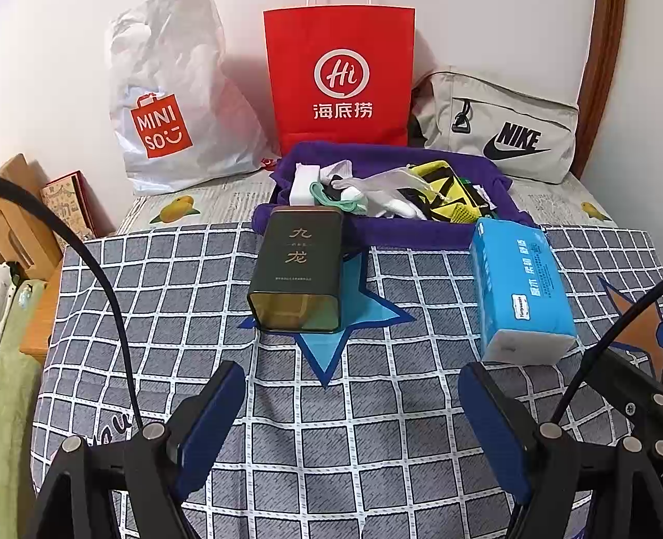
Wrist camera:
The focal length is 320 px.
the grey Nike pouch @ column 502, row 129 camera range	17.9 inches.
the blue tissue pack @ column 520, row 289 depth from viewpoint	10.0 inches.
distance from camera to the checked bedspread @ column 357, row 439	9.0 inches.
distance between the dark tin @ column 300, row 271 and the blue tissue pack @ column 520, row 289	7.9 inches.
